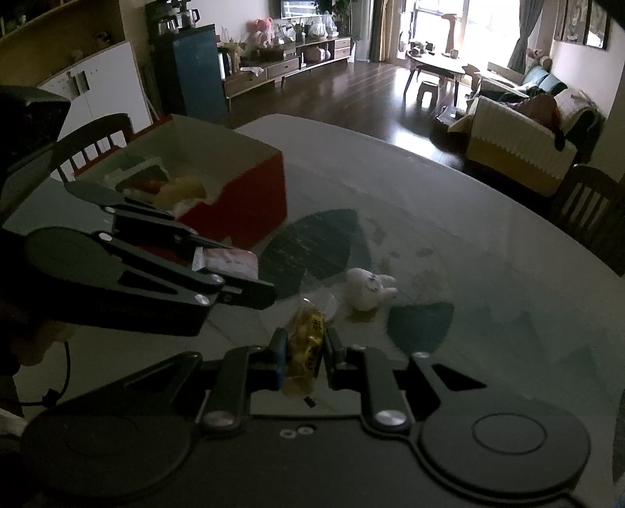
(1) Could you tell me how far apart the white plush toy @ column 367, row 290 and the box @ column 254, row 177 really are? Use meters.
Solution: 0.17 m
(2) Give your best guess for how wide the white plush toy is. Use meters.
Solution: 0.05 m
